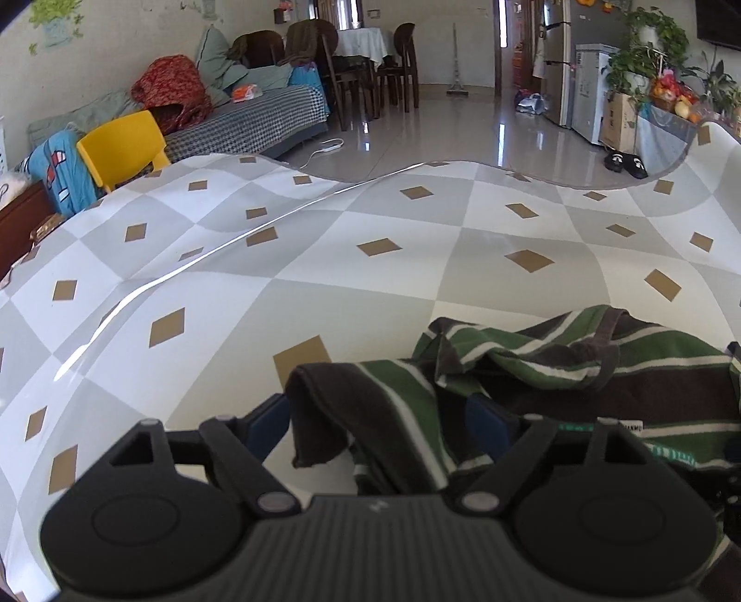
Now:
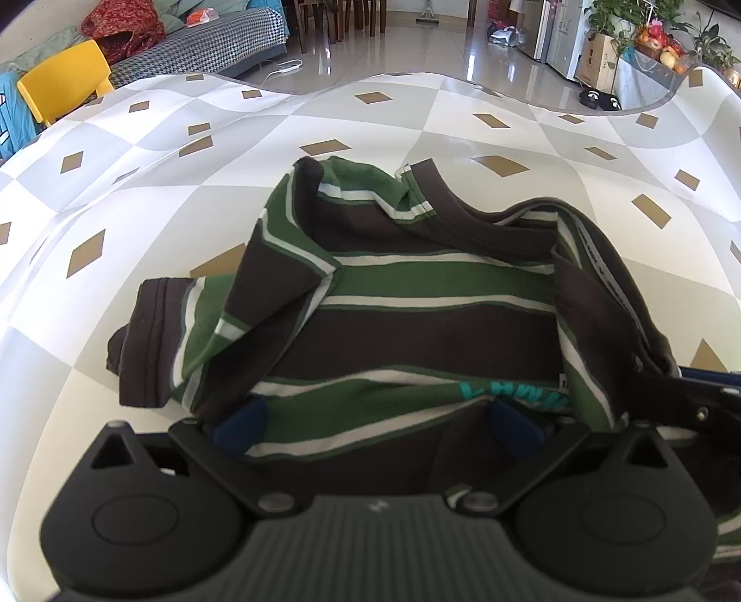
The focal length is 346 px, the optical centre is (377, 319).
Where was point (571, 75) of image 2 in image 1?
[595, 139]
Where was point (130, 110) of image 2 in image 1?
[189, 188]
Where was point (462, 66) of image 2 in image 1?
[493, 139]
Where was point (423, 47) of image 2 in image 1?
[455, 121]
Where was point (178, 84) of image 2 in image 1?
[233, 166]
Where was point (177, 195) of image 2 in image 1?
[252, 285]
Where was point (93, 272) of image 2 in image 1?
[177, 346]
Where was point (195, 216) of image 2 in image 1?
[272, 308]
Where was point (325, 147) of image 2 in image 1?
[379, 246]
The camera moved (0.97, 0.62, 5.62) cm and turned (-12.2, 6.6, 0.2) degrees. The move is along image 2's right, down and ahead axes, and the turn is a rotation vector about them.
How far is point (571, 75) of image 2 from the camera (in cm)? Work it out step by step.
Match in image 1: (595, 139)
Lens distortion: too large to triangulate
Depth by eye: about 155.1 cm
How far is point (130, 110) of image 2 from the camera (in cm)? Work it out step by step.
Match in image 1: (189, 188)
Lens distortion: too large to triangulate
Depth by eye: about 45.9 cm
